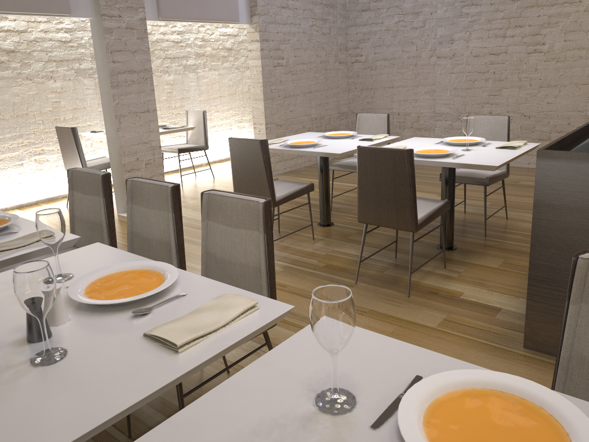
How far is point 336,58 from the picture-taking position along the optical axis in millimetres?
7618

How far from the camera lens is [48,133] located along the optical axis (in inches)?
234

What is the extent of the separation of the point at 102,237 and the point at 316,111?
16.6 feet

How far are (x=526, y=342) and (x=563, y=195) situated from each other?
2.49 ft

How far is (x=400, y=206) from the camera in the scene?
305 centimetres

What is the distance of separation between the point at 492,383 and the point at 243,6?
5.98 metres

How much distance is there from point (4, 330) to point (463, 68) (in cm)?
653

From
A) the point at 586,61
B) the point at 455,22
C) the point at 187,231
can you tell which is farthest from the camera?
the point at 455,22

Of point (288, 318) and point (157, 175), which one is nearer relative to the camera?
point (288, 318)

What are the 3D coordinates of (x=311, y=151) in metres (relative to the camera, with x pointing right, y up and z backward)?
(0.13, 0.37, -3.92)

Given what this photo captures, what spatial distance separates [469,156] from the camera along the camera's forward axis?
339 centimetres

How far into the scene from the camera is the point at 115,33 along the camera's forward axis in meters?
4.83

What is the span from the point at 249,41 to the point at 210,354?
18.9 feet

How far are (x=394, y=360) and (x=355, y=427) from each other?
0.77 ft

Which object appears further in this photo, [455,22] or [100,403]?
[455,22]

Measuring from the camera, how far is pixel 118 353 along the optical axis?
1.20 metres

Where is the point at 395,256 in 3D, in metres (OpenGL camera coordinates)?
(0.74, -0.42, -3.74)

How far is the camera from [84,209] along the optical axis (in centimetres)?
278

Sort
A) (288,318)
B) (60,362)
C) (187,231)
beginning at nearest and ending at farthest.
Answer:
1. (60,362)
2. (288,318)
3. (187,231)

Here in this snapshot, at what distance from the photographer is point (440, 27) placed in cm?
681

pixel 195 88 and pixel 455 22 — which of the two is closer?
pixel 455 22

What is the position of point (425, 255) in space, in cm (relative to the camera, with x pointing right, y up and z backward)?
(97, -41, -375)

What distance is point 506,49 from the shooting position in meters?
6.36
